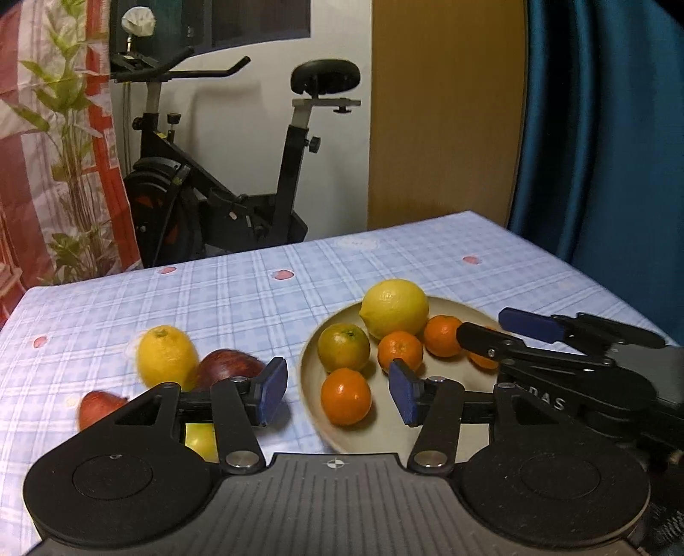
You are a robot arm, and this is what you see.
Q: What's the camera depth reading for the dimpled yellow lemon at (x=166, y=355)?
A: Around 18.6 centimeters.
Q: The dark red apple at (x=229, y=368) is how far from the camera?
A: About 18.1 centimeters from the camera.
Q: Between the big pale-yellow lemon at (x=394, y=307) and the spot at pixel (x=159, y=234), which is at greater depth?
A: The spot at pixel (x=159, y=234) is the more distant one.
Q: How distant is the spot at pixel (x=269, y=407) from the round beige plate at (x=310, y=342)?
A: Roughly 13.5 centimeters.
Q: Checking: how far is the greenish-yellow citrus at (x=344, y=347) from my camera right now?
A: 22.2 centimeters or so.
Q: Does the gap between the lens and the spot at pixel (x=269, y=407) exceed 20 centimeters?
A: No.
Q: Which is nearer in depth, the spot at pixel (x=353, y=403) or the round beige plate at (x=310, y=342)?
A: The spot at pixel (x=353, y=403) is nearer.
